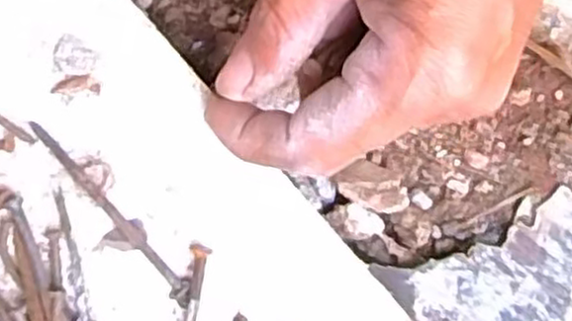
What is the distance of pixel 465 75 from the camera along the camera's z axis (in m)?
0.19

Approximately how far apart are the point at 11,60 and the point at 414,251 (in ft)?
0.55

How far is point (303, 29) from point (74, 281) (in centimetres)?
11.3

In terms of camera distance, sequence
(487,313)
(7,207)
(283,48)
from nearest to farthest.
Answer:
(283,48) → (7,207) → (487,313)

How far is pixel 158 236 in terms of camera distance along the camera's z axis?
25.4 centimetres

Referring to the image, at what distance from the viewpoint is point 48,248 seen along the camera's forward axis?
0.25m

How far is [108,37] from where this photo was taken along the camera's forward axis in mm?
263

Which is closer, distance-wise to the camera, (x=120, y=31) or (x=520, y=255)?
(x=120, y=31)

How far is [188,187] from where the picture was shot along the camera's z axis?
25.6 cm

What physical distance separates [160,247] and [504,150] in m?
0.14

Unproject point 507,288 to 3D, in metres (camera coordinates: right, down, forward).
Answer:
(0.082, 0.047, 0.287)

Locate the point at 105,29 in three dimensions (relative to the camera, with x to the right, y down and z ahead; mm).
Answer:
(-66, -48, 263)

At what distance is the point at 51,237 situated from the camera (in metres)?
0.25

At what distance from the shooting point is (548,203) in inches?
11.76

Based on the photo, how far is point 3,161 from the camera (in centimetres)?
25.4

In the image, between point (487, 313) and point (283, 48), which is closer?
point (283, 48)

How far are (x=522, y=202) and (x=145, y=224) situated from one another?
0.15m

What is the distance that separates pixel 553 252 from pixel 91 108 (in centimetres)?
18.2

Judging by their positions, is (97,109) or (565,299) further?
(565,299)

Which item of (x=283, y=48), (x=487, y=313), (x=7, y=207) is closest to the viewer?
(x=283, y=48)

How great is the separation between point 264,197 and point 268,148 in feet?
0.13

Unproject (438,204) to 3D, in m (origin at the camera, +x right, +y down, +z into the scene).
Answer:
(0.060, 0.017, 0.302)

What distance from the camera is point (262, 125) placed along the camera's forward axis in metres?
0.22
